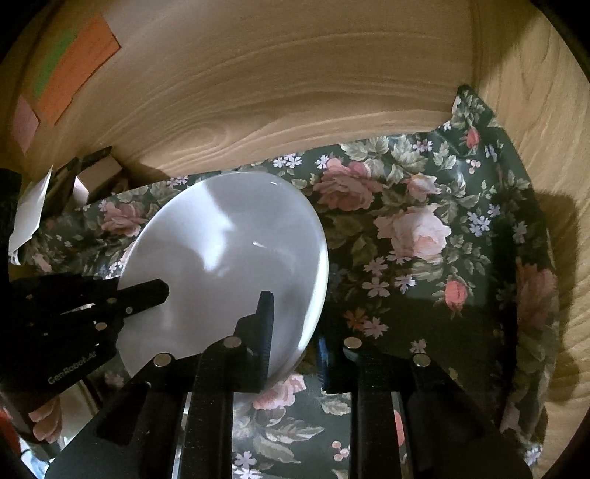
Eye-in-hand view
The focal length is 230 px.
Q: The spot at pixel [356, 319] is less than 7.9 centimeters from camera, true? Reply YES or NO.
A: NO.
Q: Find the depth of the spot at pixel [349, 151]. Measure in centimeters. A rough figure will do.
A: 21 centimeters.
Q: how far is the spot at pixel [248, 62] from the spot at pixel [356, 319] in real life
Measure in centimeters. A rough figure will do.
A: 21 centimeters.
